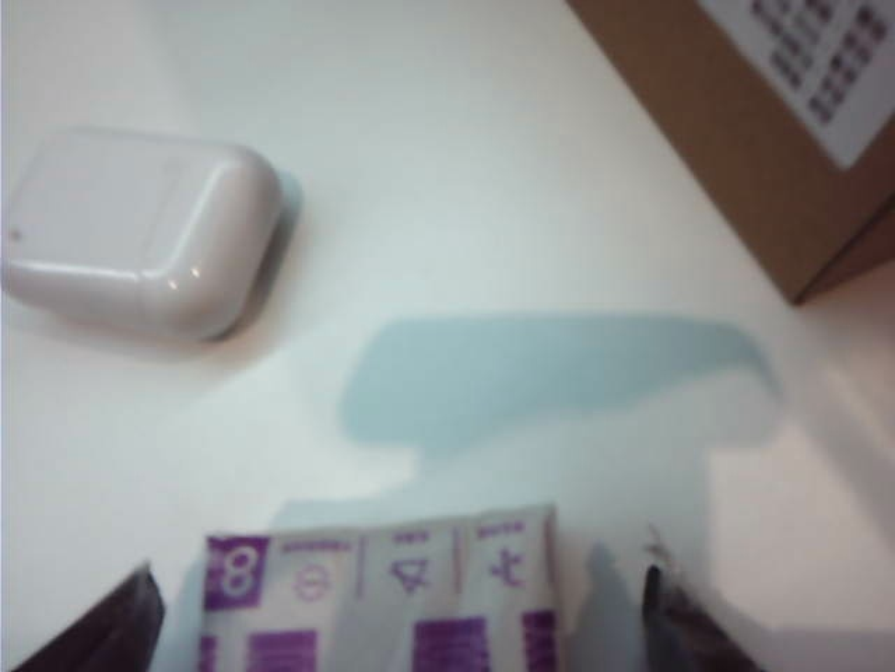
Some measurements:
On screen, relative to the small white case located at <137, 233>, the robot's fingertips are lower.
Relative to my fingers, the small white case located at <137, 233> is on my left.
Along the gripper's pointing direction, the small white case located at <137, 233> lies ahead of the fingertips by 5 centimetres.
